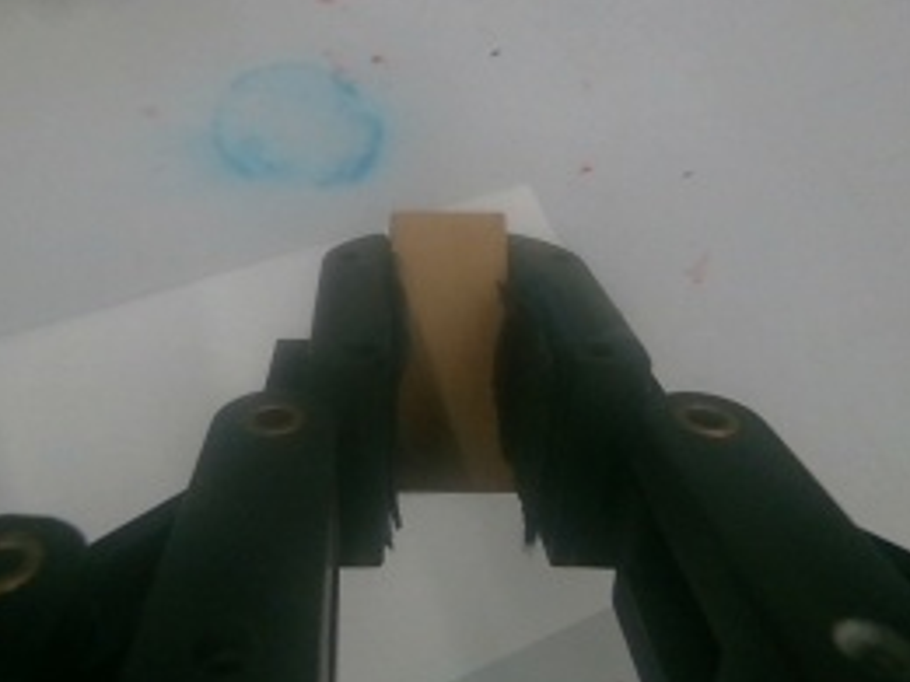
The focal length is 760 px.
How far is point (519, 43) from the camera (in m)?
0.247
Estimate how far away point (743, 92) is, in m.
0.250
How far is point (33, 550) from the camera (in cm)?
6.0
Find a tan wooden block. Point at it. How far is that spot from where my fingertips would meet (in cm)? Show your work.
Where the fingertips would meet: at (443, 323), depth ≈ 11.2 cm
Tan wooden block: at (449, 368), depth ≈ 9.8 cm
Ahead = object depth - fingertip depth = 9.8 - 11.2 = -1.4 cm
Right of the fingertips ≈ 0.0 cm
Down from the fingertips ≈ 0.5 cm
Straight-line distance = √(ahead² + right² + down²) = √((-1.4)² + 0.0² + 0.5²) = 1.5 cm
